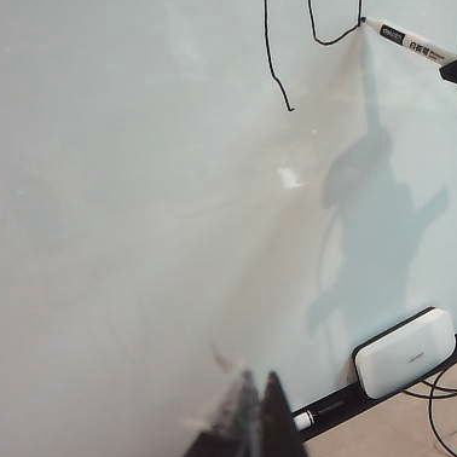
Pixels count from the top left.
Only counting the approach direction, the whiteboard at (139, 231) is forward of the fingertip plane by 35 cm.
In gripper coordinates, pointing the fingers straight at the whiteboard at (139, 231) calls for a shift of 15 cm left and 21 cm down.
